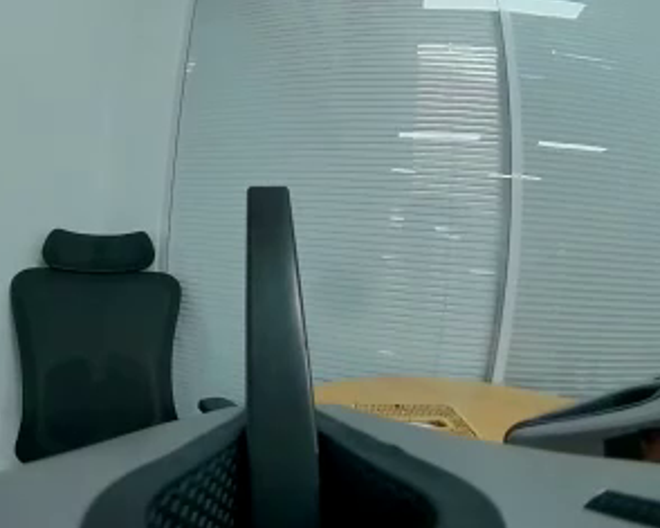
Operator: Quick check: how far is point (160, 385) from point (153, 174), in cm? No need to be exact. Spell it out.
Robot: sixty-eight centimetres
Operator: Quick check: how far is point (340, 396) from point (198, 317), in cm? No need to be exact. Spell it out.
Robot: fifty-four centimetres
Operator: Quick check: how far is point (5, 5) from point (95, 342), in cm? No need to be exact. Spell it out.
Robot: ninety-nine centimetres
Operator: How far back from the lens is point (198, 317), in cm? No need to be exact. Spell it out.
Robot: one hundred three centimetres
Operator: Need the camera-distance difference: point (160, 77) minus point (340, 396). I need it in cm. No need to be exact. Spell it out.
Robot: twenty-two centimetres
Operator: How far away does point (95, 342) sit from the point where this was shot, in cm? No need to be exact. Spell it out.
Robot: seventy-nine centimetres
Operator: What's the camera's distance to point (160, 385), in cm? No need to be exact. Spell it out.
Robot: eighty-seven centimetres
